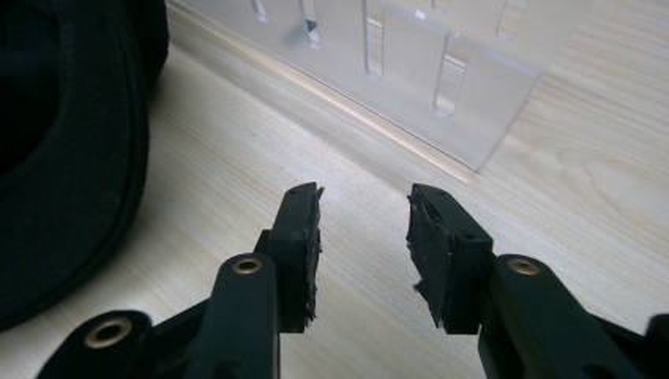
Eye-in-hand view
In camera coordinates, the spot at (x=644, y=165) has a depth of 17.8 cm.
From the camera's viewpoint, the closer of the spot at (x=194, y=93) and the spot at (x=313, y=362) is the spot at (x=313, y=362).
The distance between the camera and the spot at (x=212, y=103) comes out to 20.6 cm.
